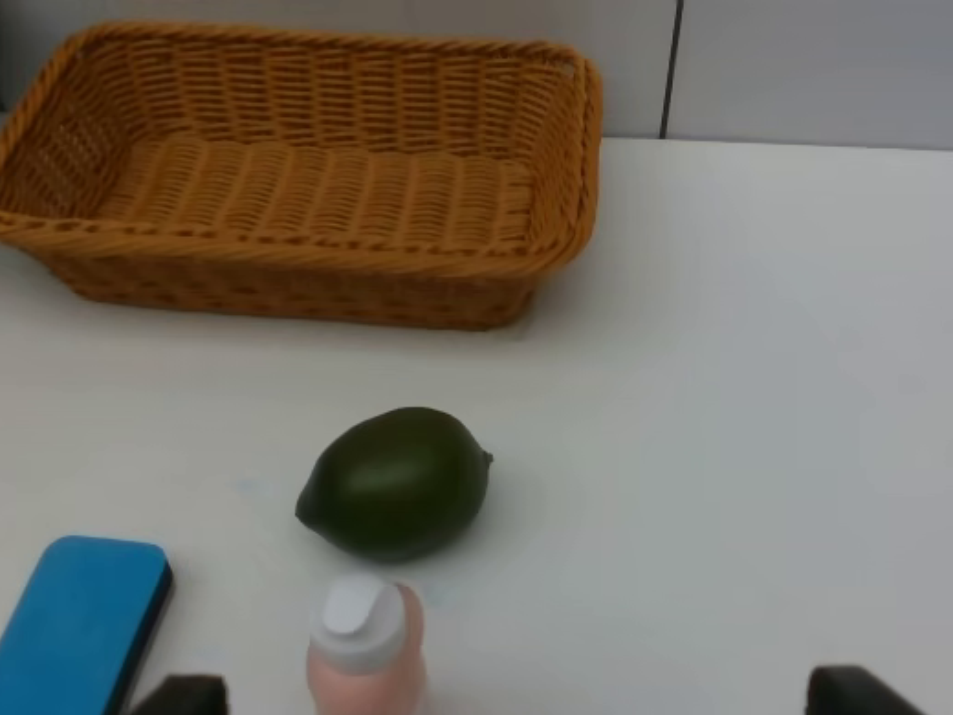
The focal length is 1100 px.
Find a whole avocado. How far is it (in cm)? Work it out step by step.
Location: (396, 481)
Edges: (359, 556), (440, 411)
Apparent span = sqrt((440 - 359)^2 + (556 - 411)^2) = 166 px
Real span: about 6.7 cm
Distance from the camera = focal length * real span / apparent span = 1100 * 6.7 / 166 = 44.4 cm
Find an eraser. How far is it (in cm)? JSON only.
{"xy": [55, 666], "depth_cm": 39.8}
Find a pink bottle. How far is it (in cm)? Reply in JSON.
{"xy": [372, 704], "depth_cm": 31.1}
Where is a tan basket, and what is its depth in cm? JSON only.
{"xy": [268, 275], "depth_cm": 49.8}
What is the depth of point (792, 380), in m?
0.51
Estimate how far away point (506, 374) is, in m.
0.52
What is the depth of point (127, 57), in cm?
59.1
